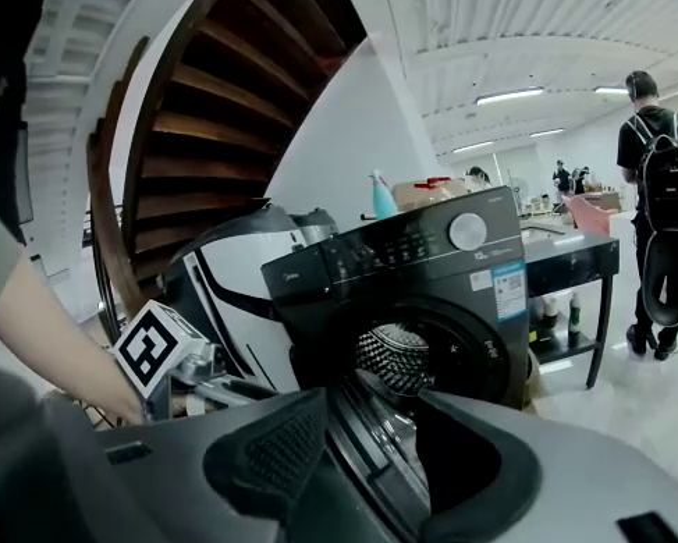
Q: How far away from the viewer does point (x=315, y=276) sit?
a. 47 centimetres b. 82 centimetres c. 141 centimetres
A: a
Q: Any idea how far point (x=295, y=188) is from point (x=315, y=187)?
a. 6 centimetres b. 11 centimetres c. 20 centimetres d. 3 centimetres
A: c
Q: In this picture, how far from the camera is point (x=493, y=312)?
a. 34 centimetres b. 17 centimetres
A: a
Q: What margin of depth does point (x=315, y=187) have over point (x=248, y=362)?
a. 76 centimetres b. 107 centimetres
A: b
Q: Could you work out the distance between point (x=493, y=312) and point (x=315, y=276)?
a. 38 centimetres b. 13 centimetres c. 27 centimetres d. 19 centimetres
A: a
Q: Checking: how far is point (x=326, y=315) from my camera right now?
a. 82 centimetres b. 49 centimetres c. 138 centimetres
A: b
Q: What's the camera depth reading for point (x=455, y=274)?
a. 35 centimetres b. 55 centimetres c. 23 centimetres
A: a
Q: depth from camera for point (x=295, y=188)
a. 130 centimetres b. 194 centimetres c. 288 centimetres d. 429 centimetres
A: b
